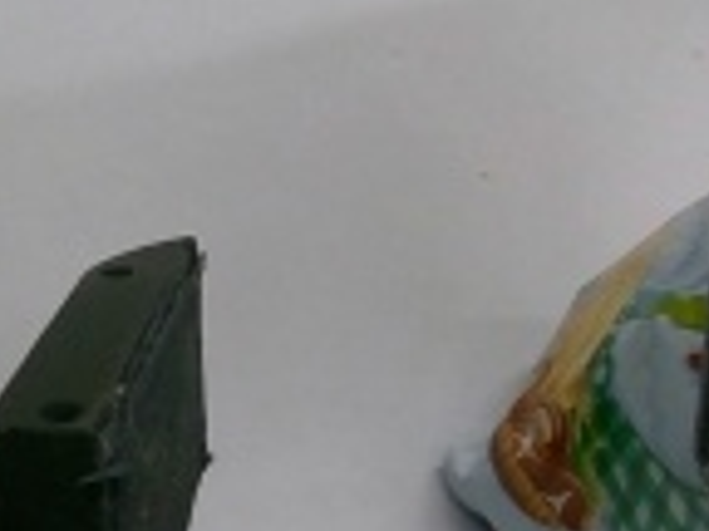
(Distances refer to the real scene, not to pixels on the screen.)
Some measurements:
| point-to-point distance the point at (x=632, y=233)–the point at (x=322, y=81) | 9.6 centimetres |
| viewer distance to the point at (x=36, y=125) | 25.5 centimetres |
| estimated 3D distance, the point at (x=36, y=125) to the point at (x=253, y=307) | 6.8 centimetres |
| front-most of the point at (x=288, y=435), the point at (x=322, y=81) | the point at (x=288, y=435) |
